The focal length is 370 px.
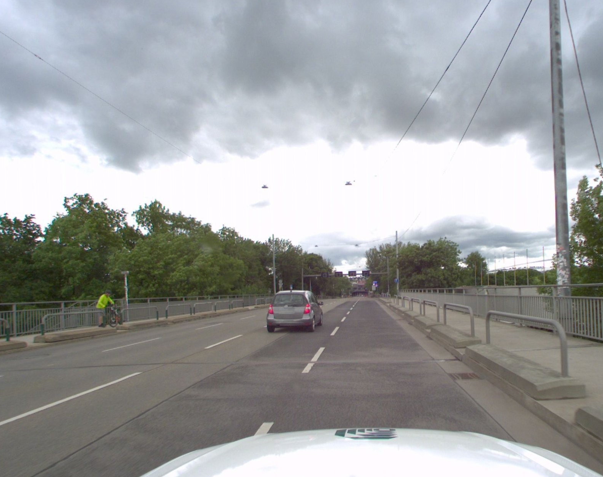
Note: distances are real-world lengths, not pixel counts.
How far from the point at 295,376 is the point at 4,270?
150ft

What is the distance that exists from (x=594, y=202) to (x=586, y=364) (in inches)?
256

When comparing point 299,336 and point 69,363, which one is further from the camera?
point 299,336

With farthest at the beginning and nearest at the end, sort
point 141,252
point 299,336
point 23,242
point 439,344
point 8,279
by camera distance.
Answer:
point 23,242 → point 8,279 → point 141,252 → point 299,336 → point 439,344

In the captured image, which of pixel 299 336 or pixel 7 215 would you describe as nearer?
pixel 299 336

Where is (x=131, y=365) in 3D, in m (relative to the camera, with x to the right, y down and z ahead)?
(-3.60, 2.76, 8.42)

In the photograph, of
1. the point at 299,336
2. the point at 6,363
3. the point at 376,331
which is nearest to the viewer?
the point at 6,363

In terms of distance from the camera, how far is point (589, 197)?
9.92 meters

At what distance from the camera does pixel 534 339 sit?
26.7 ft

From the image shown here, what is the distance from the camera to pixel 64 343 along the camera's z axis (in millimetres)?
14183

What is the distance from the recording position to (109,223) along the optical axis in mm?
48228

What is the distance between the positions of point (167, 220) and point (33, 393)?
52.9 meters

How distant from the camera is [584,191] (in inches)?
413

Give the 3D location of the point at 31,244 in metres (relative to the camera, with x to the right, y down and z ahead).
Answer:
(-29.84, 1.18, 47.73)

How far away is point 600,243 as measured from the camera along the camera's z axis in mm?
9870

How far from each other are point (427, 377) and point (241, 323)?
1512 centimetres

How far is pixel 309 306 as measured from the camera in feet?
43.7

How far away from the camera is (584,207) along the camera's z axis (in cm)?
983

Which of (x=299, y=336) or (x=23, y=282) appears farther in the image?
(x=23, y=282)

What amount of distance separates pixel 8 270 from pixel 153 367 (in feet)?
136

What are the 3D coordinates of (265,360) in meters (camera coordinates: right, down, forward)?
(-0.77, 2.73, 8.32)

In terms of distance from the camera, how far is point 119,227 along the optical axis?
1924 inches

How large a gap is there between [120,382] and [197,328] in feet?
37.9
